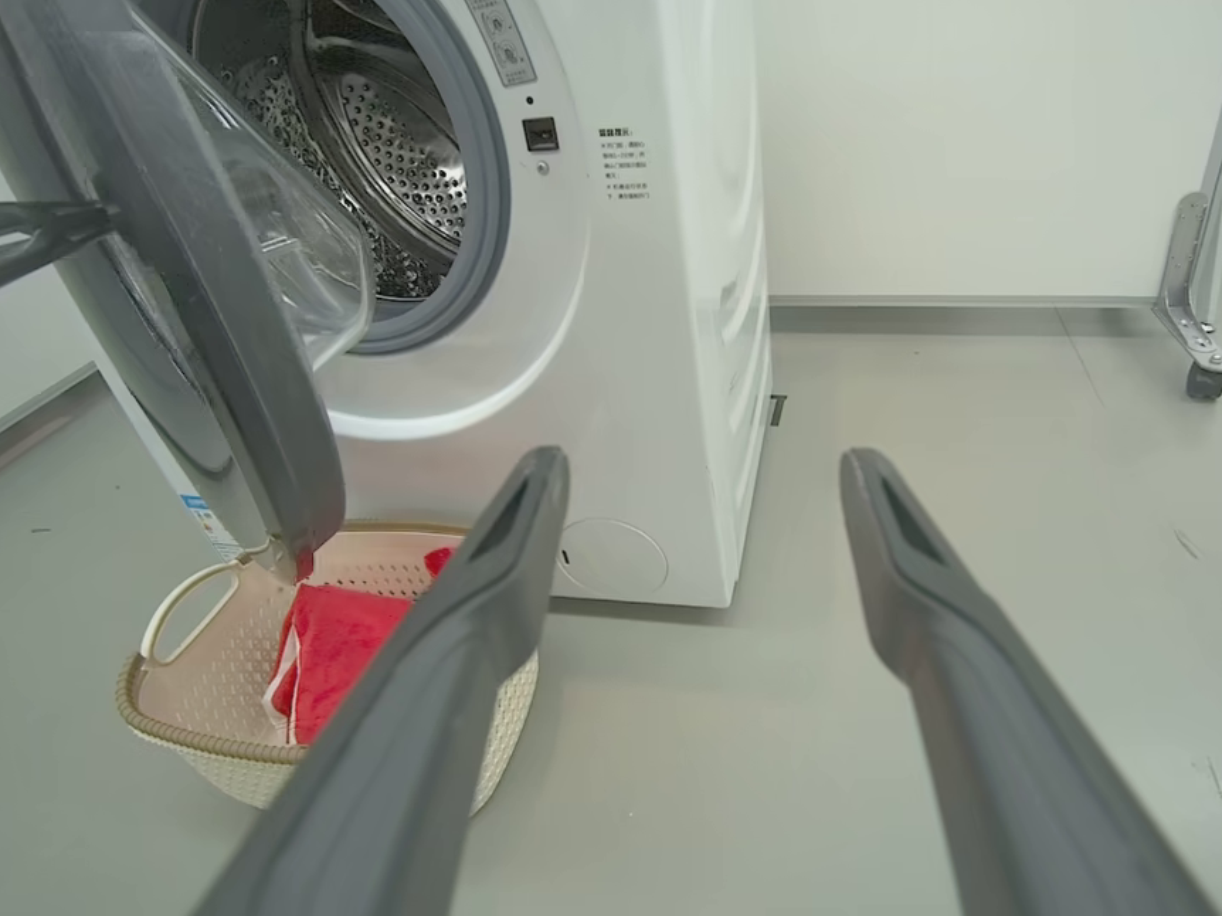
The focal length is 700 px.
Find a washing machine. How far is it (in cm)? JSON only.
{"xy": [471, 48], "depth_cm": 41.3}
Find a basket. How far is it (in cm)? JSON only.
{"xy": [187, 694], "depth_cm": 53.4}
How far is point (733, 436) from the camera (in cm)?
62.7
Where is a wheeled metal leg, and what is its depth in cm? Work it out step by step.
Location: (1208, 375)
Endpoints: (1175, 214), (1204, 399)
Size in the image = √((1204 - 1175)² + (399 - 214)²) = 187 px
True size ≈ 24.7 cm
Distance from the camera = focal length × true size / size in the image = 700 × 24.7 / 187 = 92.5 cm
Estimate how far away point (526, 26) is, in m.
0.401
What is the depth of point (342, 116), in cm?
73.6
